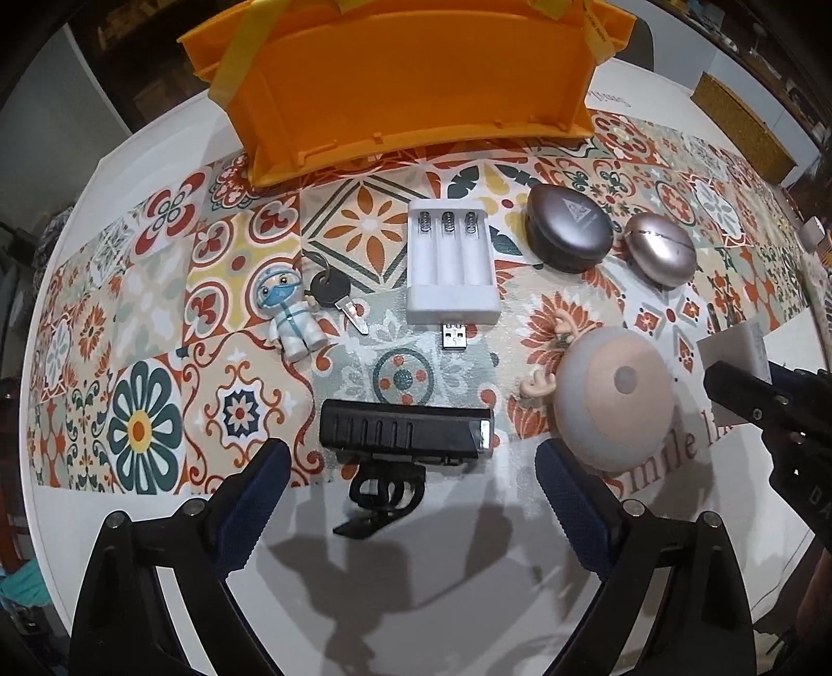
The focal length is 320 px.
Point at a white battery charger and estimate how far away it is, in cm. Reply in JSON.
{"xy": [449, 265], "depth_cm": 16.9}
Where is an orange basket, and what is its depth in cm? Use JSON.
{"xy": [416, 78], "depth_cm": 14.8}
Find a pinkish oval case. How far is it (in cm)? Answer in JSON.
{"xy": [661, 249], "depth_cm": 15.0}
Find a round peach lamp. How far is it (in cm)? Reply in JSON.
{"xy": [614, 400], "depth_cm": 11.9}
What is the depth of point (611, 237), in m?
0.15
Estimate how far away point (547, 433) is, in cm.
14.7
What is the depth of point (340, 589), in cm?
12.7
